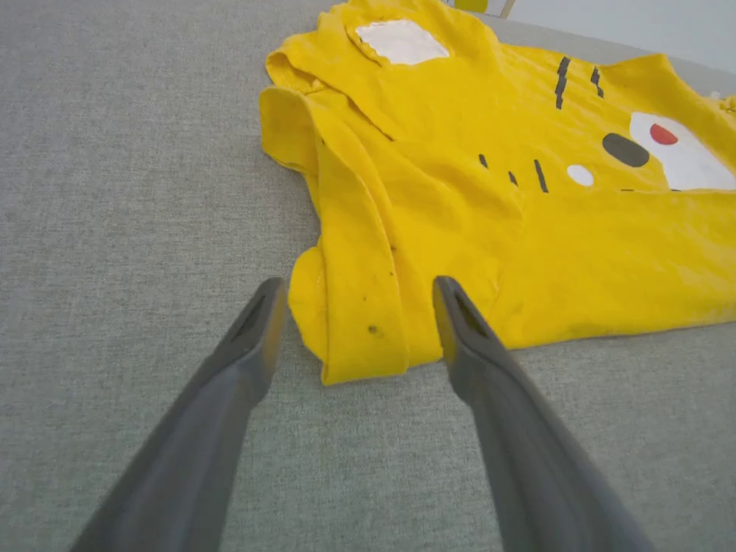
What distance is the point at <169, 330> from the camera at in centimetres? Answer: About 14 centimeters.
Report the depth value at the point at <2, 123>. Use centimetres. Answer: About 17 centimeters.
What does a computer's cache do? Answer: A cache keeps frequently used data close at hand so it can be accessed faster.
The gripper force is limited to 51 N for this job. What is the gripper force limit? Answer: The gripper force limit is 51 N.
Estimate how far from the lens the T-shirt at <585, 254> is. Use centimetres. Answer: About 19 centimeters.
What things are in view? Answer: Yellow cloth with printed markings, grey surface, two gripper fingers
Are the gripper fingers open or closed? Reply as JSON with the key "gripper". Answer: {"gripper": "open"}
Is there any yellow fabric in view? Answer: Yes, there is a bright yellow piece of fabric in view.
